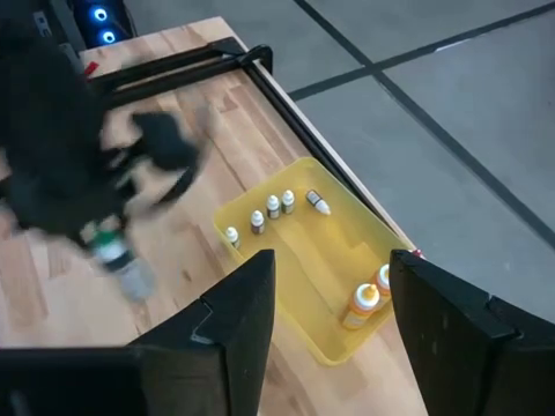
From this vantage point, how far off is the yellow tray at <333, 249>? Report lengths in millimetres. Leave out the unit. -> 572
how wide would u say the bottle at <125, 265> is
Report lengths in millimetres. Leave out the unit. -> 27
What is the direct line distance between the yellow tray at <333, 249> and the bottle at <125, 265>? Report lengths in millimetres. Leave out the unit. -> 306
